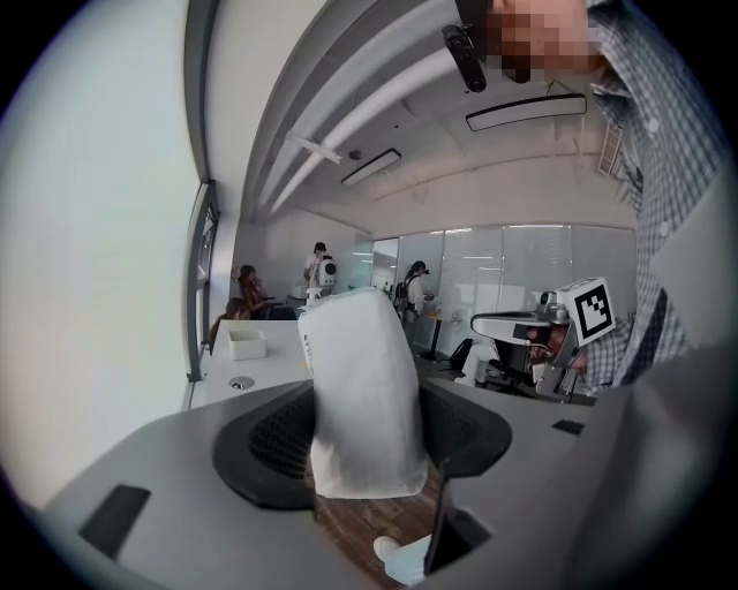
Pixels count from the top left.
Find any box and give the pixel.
column 247, row 342
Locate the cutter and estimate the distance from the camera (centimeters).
Not found.
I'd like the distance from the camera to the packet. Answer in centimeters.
7
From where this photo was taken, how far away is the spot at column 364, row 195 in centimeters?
417
